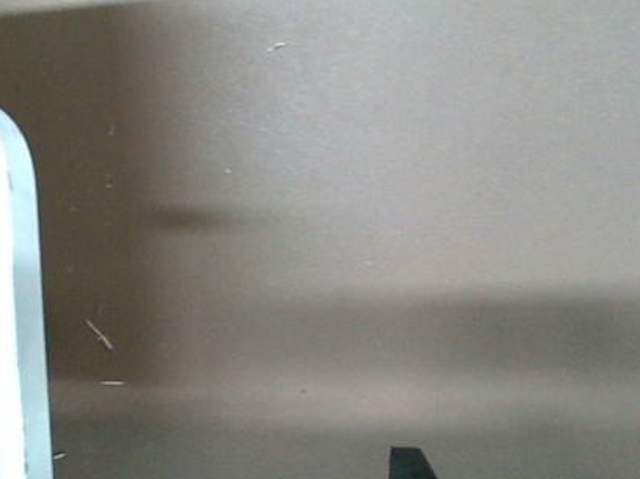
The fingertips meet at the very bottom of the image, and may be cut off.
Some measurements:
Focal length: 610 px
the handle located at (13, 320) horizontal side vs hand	left
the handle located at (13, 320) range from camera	4.7 inches
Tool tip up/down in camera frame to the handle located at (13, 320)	up
